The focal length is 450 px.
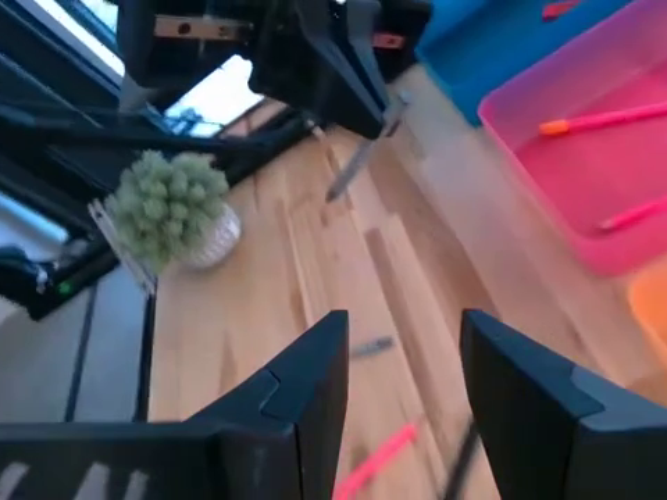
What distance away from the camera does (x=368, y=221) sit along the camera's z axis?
0.498 m

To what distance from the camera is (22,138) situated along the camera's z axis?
0.571m

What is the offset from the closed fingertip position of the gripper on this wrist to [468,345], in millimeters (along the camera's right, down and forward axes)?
(10, 2, -12)

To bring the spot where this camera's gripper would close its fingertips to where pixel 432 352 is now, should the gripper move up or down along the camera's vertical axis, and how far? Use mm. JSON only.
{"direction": "down", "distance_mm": 68}

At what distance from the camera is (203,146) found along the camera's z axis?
62.8 centimetres

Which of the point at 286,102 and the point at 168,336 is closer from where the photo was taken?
the point at 286,102

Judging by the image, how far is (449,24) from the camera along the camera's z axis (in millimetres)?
565

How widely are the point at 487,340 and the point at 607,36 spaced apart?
0.416 m

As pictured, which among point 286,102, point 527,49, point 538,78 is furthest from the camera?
point 527,49

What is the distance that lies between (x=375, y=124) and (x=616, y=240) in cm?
20.1

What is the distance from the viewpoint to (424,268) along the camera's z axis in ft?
1.394

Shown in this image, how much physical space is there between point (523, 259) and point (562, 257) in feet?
0.103

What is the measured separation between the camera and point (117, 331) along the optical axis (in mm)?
2197

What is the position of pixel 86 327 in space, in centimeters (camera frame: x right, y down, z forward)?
(-125.0, 39.3, 238.1)

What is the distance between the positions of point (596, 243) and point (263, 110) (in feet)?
1.954

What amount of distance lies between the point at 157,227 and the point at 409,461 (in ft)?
1.221

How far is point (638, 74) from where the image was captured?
403mm

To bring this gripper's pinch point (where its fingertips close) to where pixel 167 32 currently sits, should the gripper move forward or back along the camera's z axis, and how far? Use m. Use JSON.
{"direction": "forward", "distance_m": 0.106}

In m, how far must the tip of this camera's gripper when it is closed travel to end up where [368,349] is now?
0.312

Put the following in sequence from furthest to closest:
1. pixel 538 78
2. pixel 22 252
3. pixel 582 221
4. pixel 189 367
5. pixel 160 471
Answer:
1. pixel 22 252
2. pixel 189 367
3. pixel 538 78
4. pixel 582 221
5. pixel 160 471

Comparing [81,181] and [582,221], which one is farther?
[81,181]

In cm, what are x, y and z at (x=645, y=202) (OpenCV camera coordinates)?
(24.8, -3.8, 33.8)

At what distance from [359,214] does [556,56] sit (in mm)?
249

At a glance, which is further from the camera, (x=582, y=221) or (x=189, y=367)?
(x=189, y=367)

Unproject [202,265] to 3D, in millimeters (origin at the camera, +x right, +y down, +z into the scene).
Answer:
(-170, 21, 601)

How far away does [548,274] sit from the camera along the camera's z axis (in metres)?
0.354

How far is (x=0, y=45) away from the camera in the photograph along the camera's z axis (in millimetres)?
2267
